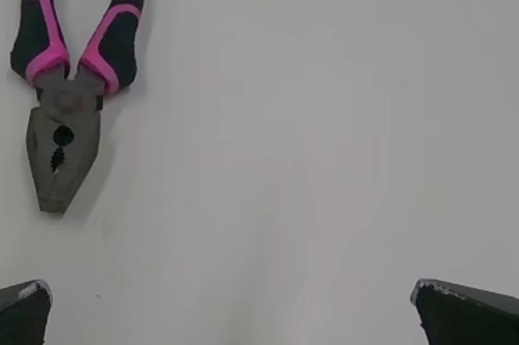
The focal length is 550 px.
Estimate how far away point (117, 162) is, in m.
0.215
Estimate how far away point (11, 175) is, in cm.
20.3
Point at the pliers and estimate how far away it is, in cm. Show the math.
Pixel: (63, 125)
Opposite edges: (11, 55), (136, 73)
Size in pixels = √((136 − 11)² + (73 − 55)²) = 126 px
True size ≈ 4.9 cm
Distance from the camera = focal length × true size ÷ size in pixels = 550 × 4.9 ÷ 126 = 21.4 cm
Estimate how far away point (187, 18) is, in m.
0.253
